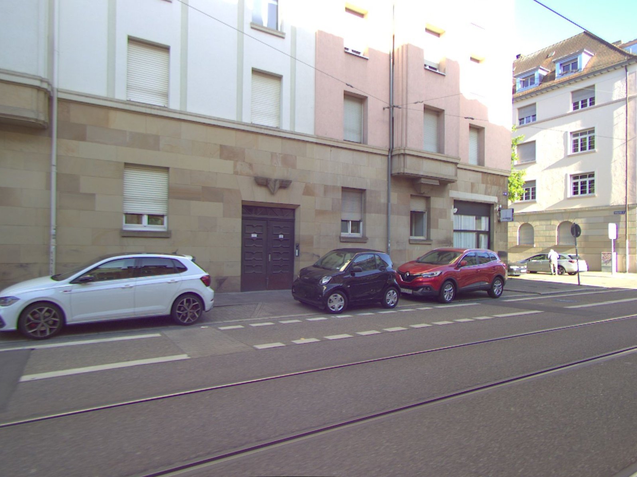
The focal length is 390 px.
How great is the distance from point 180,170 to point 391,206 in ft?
28.2

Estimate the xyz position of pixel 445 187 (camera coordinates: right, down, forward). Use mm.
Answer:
(5746, -2211, 18200)

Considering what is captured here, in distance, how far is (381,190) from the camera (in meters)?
16.0

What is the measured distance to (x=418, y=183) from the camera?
661 inches

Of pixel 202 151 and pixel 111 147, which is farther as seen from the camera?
pixel 202 151

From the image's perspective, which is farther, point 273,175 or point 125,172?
point 273,175

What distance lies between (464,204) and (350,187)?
687 cm

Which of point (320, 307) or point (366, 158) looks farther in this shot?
point (366, 158)

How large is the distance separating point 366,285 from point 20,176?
916 cm

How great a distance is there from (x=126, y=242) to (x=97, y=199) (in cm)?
136

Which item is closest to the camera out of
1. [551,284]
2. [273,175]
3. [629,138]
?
[273,175]

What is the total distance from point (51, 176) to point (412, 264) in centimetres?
1041

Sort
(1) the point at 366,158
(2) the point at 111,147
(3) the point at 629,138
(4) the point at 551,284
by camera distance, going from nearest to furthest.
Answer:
1. (2) the point at 111,147
2. (1) the point at 366,158
3. (4) the point at 551,284
4. (3) the point at 629,138

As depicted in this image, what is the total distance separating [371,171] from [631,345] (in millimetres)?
10434

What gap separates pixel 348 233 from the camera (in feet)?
50.4

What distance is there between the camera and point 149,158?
11.1 meters

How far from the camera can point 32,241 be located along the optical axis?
9.53 m

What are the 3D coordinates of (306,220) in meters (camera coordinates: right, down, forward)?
(-0.44, -0.63, 14.05)

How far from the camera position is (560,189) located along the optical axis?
3290 centimetres

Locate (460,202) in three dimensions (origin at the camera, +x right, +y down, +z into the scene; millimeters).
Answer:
(6694, -1618, 19074)

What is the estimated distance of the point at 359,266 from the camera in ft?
32.9

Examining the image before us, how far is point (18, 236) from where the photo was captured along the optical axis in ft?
30.8

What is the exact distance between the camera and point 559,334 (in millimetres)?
7220
